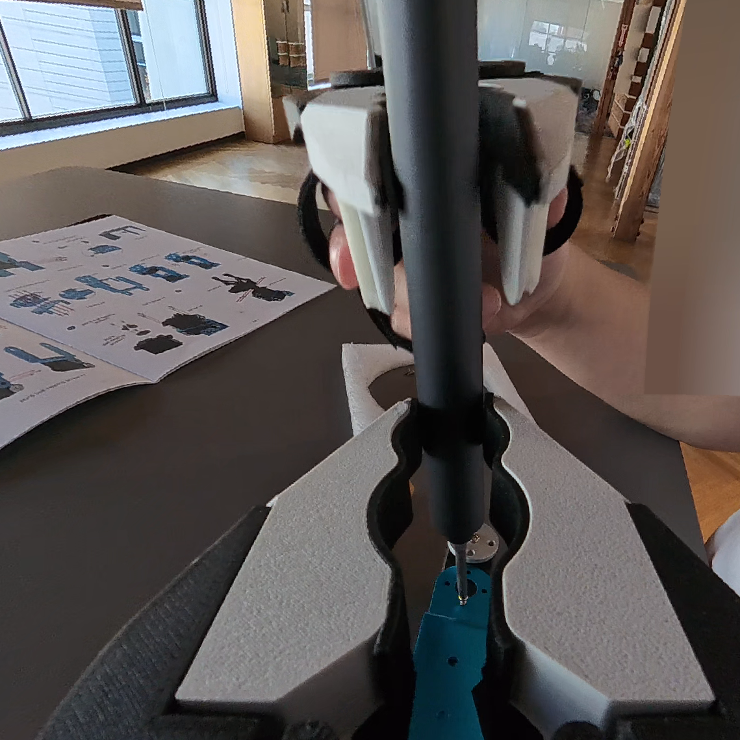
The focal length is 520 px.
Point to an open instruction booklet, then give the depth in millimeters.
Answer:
(35, 333), 422 millimeters

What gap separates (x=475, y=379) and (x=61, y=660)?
200mm

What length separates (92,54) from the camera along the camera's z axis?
191.99 inches

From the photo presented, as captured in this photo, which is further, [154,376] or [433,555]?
[154,376]

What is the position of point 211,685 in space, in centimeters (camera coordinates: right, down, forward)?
(-1.9, 4.0, 6.5)

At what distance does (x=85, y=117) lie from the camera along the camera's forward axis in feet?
15.911

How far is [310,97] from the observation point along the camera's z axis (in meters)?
0.172

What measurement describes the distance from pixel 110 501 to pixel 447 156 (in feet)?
0.838

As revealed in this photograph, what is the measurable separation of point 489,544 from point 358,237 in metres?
0.125

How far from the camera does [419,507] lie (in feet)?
0.917

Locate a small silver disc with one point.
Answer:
[480, 546]

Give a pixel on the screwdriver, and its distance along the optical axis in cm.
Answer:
[427,97], 9.6 cm

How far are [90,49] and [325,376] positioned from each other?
5430mm

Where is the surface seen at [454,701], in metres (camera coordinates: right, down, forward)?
(0.025, 0.099, 0.141)

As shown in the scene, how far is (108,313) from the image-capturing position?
1.490 feet

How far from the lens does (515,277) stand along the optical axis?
0.140 metres

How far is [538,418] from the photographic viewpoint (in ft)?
1.161

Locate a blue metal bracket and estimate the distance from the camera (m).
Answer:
(444, 690), 0.144 m

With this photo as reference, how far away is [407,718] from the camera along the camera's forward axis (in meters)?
0.176
